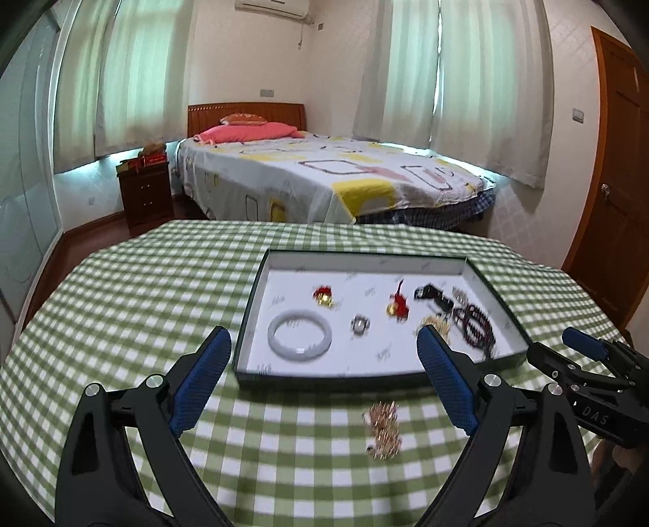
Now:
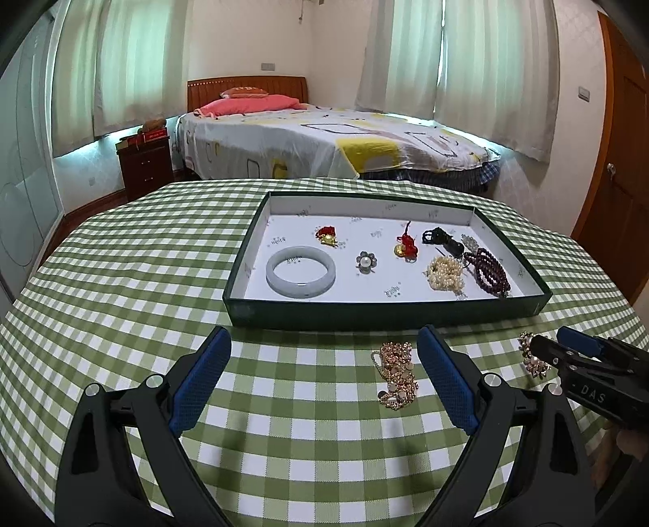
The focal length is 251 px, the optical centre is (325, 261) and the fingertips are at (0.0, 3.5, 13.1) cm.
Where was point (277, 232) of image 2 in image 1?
[276, 290]
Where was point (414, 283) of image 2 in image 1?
[404, 347]
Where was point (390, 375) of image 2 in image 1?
[378, 431]
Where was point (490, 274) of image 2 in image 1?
[477, 329]
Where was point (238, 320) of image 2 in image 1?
[244, 383]
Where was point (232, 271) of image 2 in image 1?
[238, 339]
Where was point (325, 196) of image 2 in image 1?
[322, 253]
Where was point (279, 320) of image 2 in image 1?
[281, 384]
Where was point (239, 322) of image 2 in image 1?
[246, 385]
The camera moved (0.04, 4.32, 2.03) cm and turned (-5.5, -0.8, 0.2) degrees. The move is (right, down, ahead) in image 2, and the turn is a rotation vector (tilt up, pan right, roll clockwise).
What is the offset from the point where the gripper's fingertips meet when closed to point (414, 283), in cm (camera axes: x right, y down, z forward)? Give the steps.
Match in image 1: (404, 347)
Lens distortion: too large to triangulate
Depth ≈ 24.0 cm
Right of the camera ≈ 9.0 cm
Down from the camera ≈ 2.2 cm
Offset = (right, down, depth) − fingertips = (9.0, 2.2, 24.0) − (0.0, 3.5, 13.1) = (9.0, -1.3, 10.9) cm
Between the fingers? no
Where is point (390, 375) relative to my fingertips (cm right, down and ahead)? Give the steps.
Match in image 1: (378, 431)
Lens distortion: too large to triangulate
Depth ≈ 15.8 cm
Right of the camera ≈ 4.6 cm
Down from the camera ≈ 8.0 cm
Offset = (right, down, depth) − fingertips = (4.6, 8.0, 15.8) − (0.0, 3.5, 13.1) = (4.6, 4.5, 2.7) cm
Between the fingers? no
